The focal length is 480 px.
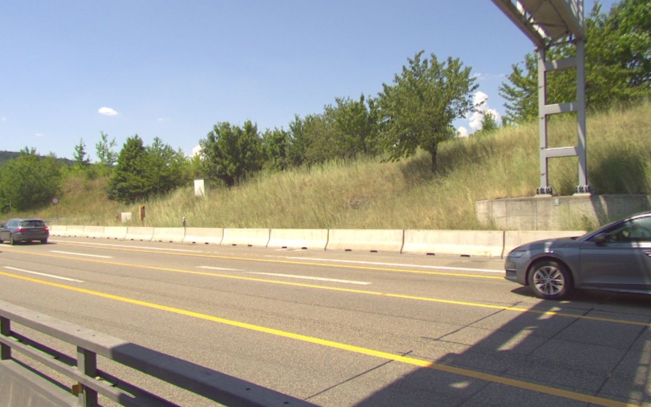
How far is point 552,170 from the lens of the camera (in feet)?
62.0

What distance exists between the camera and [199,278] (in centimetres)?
1203

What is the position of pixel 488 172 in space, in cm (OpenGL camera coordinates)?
(707, 132, -2163)

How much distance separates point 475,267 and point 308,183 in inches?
678

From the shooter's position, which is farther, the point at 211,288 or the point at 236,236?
the point at 236,236

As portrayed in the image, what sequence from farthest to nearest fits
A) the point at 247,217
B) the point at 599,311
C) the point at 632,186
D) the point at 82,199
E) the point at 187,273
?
the point at 82,199 > the point at 247,217 > the point at 632,186 > the point at 187,273 > the point at 599,311

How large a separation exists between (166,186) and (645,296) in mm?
61695

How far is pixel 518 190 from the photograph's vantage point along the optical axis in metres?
19.0

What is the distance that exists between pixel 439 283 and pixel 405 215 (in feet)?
34.0

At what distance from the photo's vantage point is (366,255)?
1810 centimetres

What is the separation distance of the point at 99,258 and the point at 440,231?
13.5 m

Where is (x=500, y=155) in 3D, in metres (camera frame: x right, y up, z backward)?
(7.88, 2.09, -22.42)

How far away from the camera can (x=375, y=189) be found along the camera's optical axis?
25.3 metres

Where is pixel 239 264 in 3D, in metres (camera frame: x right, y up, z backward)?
(-2.81, -1.95, -15.66)

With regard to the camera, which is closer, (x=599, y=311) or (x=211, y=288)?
(x=599, y=311)

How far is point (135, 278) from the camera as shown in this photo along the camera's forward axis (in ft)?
40.9

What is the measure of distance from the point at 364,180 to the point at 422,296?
685 inches

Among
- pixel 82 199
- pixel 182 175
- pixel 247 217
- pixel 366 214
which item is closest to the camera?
pixel 366 214

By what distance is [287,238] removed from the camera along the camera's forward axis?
21.1 m

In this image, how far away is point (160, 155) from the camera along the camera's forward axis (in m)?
64.6

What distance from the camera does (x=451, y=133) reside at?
944 inches

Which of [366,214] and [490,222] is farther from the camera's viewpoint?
[366,214]

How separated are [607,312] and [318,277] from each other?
6.33 metres
